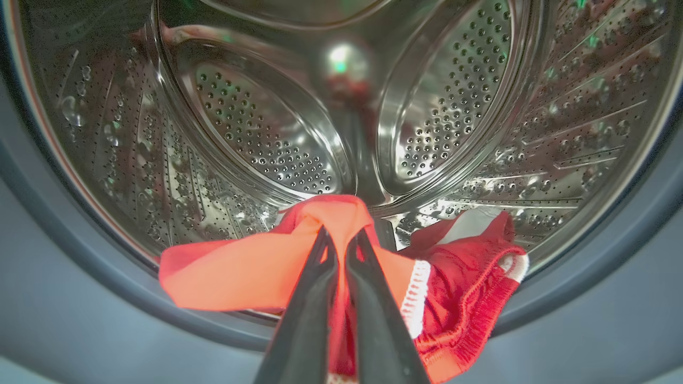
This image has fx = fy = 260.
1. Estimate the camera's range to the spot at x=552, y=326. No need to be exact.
about 14 cm
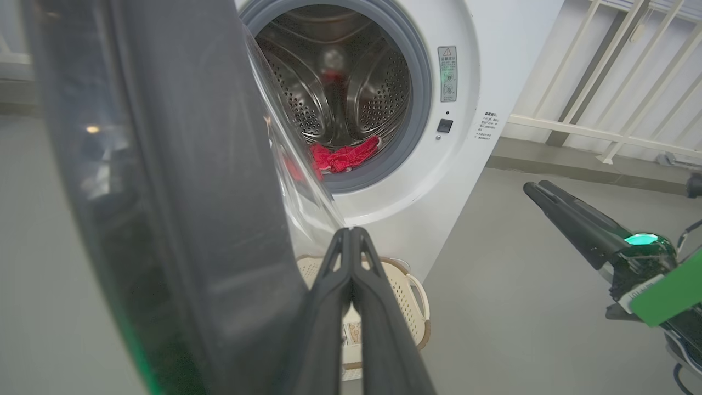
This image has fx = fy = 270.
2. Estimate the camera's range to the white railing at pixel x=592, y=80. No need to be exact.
about 128 cm
